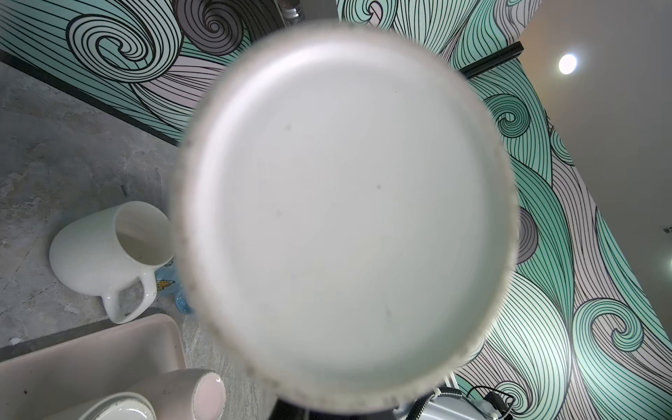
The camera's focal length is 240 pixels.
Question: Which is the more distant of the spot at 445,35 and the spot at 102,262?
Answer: spot at 445,35

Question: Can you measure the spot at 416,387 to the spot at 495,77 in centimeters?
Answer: 93.9

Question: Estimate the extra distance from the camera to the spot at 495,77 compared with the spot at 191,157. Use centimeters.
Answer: 66.8

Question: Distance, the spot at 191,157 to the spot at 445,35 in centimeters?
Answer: 73.2

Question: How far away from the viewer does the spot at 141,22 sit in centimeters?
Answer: 34.5

